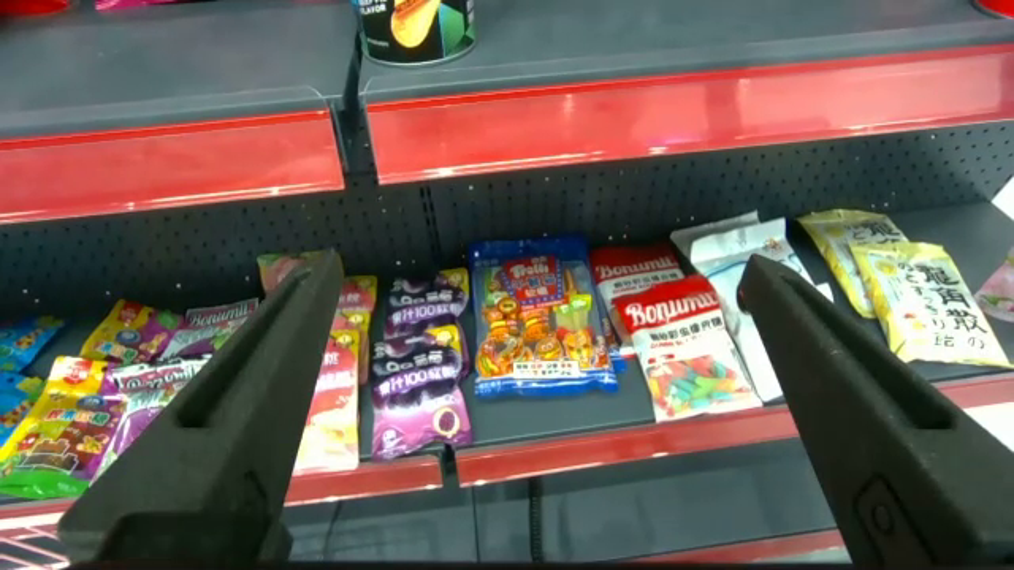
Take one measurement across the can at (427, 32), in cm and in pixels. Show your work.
Actual size ≈ 6.0 cm
Opposite edges: (360, 32), (472, 32)
Size in pixels = 472 - 360 = 112 px
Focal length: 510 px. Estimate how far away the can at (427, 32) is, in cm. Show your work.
Distance = focal length * actual size / size in pixels = 510 * 6.0 / 112 = 27.3 cm
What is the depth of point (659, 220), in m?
0.753
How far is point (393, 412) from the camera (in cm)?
57.9
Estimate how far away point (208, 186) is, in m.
0.257
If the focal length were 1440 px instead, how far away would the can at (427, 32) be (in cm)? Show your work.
Distance = focal length * actual size / size in pixels = 1440 * 6.0 / 112 = 77.1 cm
